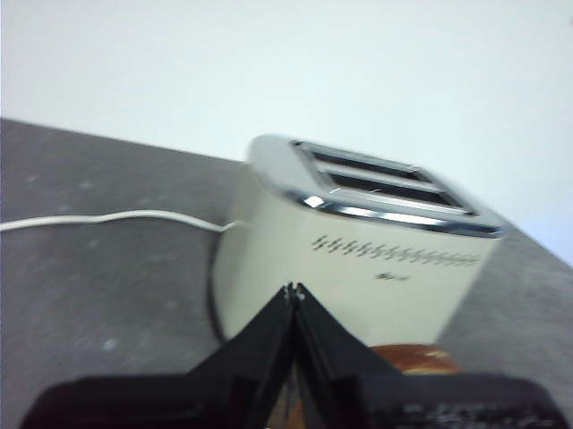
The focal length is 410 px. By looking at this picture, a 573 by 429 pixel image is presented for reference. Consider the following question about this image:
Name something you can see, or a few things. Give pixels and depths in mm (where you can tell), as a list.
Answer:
- toaster (358, 259): 327 mm
- white power cord (106, 217)

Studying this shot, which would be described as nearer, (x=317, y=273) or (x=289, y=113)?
(x=317, y=273)

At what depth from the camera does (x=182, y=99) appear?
0.747 metres

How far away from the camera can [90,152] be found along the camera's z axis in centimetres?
66.6

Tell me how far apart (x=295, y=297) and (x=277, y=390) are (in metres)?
0.028

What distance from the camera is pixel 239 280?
355 mm

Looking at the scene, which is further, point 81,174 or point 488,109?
point 488,109

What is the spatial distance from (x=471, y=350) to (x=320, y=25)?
0.583 m

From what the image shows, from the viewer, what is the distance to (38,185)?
1.756ft

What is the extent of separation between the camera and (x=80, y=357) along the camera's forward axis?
13.12 inches

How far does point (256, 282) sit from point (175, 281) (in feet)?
0.489

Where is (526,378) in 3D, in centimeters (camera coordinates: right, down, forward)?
(28.3, 19.8, 49.4)

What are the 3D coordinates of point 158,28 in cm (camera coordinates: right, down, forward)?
(-22.2, -30.9, 67.5)

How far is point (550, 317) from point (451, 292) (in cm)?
38.4

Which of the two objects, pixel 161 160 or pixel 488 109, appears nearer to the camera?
pixel 161 160

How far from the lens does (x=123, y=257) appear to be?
45.8cm

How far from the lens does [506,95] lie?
865mm

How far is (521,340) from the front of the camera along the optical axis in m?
0.567
